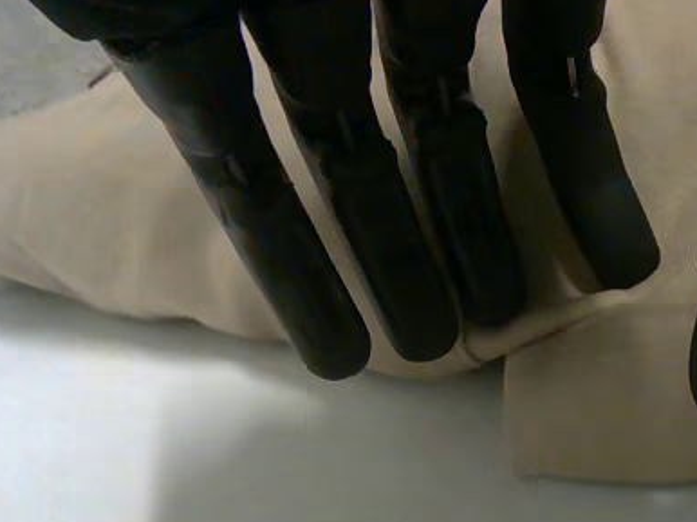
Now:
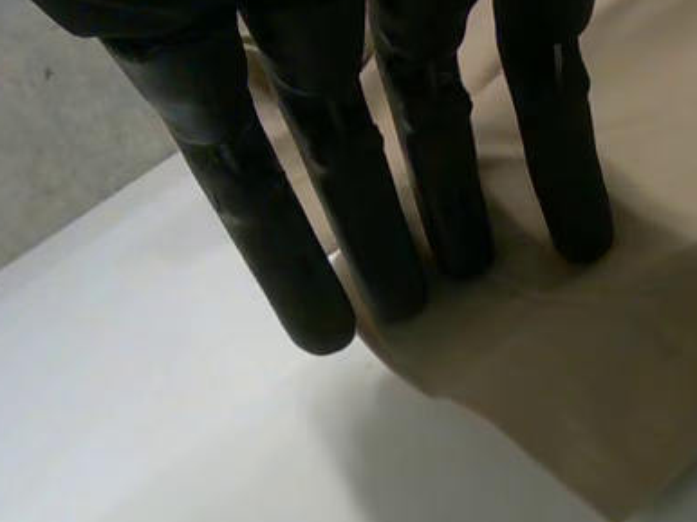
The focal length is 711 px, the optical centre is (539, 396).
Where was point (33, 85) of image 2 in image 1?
out of view
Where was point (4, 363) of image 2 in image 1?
out of view
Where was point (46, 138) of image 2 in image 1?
out of view
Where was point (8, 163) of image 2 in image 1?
out of view
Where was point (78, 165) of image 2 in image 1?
out of view
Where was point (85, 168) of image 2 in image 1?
out of view
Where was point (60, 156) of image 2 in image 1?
out of view
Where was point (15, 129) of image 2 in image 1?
out of view
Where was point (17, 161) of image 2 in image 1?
out of view
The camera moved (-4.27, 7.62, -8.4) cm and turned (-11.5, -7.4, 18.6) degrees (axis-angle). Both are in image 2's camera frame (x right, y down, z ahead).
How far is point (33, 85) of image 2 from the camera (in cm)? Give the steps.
In image 1: out of view, so can't triangulate
Depth ≈ 58.1 cm
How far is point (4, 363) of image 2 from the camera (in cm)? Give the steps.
In image 1: out of view, so can't triangulate
Depth ≈ 50.5 cm
